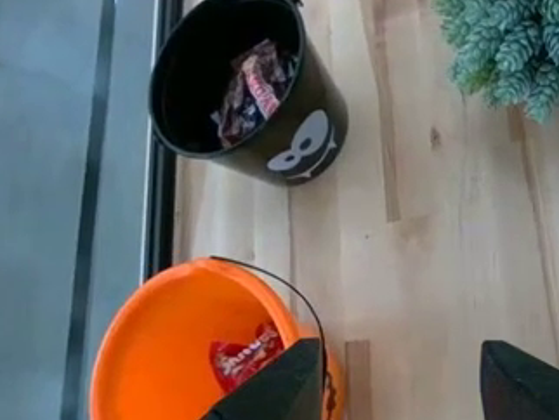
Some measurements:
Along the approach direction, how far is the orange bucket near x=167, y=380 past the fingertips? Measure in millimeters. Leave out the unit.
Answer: 274
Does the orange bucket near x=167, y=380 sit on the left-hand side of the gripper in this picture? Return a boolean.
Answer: True
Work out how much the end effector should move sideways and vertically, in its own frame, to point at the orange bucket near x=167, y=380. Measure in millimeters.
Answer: 152 left and 173 down
